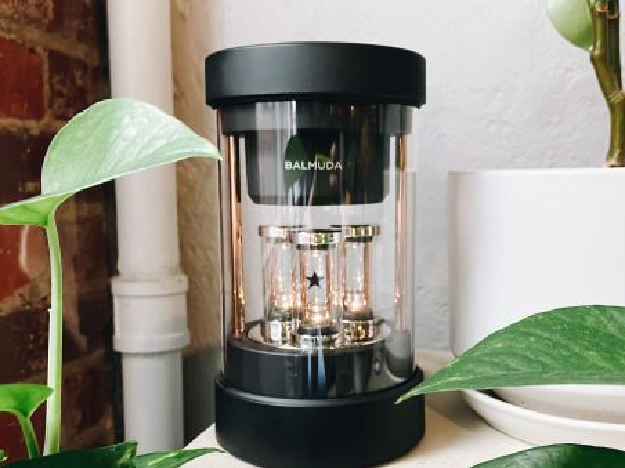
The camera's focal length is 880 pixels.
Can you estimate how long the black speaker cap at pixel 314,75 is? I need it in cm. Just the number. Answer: 11.1
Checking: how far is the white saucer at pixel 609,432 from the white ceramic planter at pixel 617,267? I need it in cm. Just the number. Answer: 8.3
